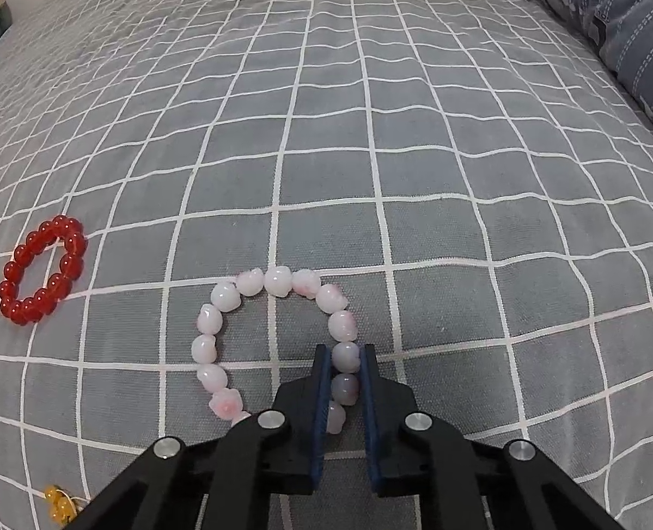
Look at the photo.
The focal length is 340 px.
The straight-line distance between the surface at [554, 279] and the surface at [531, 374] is 49 millimeters.
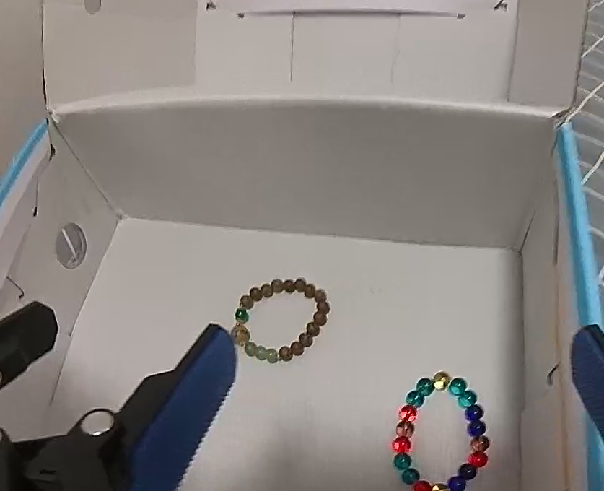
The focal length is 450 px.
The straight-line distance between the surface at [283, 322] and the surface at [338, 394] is 60 millimeters.
